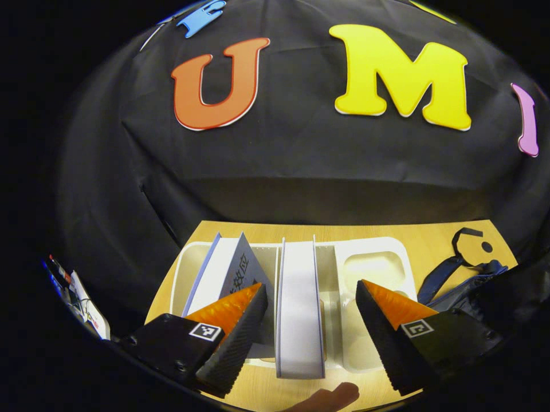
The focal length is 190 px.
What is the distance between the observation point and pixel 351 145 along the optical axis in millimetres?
359

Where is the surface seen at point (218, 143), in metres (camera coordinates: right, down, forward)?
(-0.158, -0.186, 0.447)

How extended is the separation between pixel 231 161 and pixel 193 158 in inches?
5.42

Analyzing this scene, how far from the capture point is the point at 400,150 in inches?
12.82

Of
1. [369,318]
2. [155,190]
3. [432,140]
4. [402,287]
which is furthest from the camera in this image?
[155,190]

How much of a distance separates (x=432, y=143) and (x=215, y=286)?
0.507 meters

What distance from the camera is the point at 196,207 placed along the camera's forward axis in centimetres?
64.7

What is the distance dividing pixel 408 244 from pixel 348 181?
0.860ft

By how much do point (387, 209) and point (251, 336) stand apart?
47.8 centimetres

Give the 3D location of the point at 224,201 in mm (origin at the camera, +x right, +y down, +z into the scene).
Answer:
(-160, -15, 555)

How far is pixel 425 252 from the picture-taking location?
1.138 ft

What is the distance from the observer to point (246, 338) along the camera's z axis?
8.1 cm

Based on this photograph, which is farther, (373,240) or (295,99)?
(295,99)

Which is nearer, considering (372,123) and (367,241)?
(367,241)

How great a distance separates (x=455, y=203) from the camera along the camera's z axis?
1.132 feet

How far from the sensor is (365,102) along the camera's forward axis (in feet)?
0.951

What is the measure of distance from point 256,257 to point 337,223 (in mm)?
323

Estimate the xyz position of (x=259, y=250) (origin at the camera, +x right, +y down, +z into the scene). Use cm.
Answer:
(-2.3, 7.0, 24.5)

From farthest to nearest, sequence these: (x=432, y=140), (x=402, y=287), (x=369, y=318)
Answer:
(x=432, y=140) > (x=402, y=287) > (x=369, y=318)

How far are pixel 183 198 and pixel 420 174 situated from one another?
0.770 m

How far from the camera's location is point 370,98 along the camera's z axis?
0.280 m

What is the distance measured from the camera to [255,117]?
1.260 feet

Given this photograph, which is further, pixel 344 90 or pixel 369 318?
pixel 344 90
